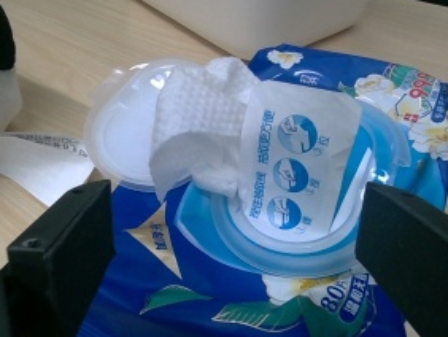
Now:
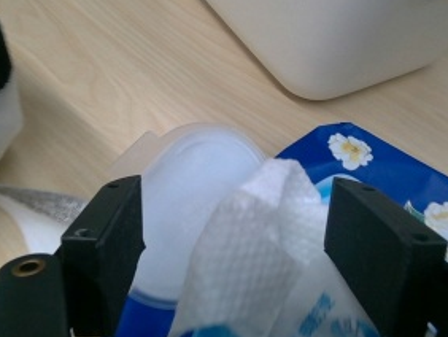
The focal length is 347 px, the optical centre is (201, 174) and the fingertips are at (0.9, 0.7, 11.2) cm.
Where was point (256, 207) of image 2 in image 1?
[205, 75]
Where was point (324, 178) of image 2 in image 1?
[268, 79]
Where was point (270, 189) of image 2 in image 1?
[217, 71]
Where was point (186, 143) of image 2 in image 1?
[150, 72]
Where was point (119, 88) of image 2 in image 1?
[93, 79]
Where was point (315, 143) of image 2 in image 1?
[259, 61]
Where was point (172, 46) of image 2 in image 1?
[135, 46]
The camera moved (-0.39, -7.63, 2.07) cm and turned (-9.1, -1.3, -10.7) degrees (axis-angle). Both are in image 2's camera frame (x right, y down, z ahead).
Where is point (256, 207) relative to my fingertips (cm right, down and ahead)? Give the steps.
Same point in image 1: (205, 75)
Lens distortion: small
Without the rotation = (205, 75) rotated by (9.1, 1.3, 10.7) degrees = (238, 16)
Disparity in y = 16 - 207 = -191 px
Pixels from centre = 16 - 174 = -158 px
Depth = (focal length * move down - pixels from centre * move ahead) / disparity = (347 * (-7.63) - (-158) * 2.07) / (-191) = (-2647.61 - (-327.06)) / (-191) = -2320.55 / (-191) = 12.1 cm
Right of the camera = (x - centre x) * depth / focal length = (256 - 201) * 12.1 / 347 = 1.9 cm
Down from the camera = (y - centre y) * depth / focal length = (207 - 174) * 12.1 / 347 = 1.2 cm
Offset = (right, down, depth) - fingertips = (1.9, 1.2, 12.1) - (0.9, 0.7, 11.2) = (1.0, 0.5, 0.9) cm
If I closed now, would that point be between the fingertips? maybe
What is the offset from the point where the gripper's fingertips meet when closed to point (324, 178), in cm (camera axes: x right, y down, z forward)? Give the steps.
Same point in image 1: (268, 79)
Lens distortion: small
Without the rotation = (268, 79) rotated by (9.1, 1.3, 10.7) degrees = (303, 32)
Disparity in y = 32 - 178 = -146 px
Pixels from centre = 32 - 174 = -142 px
Depth = (focal length * move down - pixels from centre * move ahead) / disparity = (347 * (-7.63) - (-142) * 2.07) / (-146) = (-2647.61 - (-293.94)) / (-146) = -2353.67 / (-146) = 16.1 cm
Right of the camera = (x - centre x) * depth / focal length = (324 - 201) * 16.1 / 347 = 5.7 cm
Down from the camera = (y - centre y) * depth / focal length = (178 - 174) * 16.1 / 347 = 0.2 cm
Offset = (right, down, depth) - fingertips = (5.7, 0.2, 16.1) - (0.9, 0.7, 11.2) = (4.8, -0.5, 4.9) cm
If I closed now, would that point be between the fingertips? no
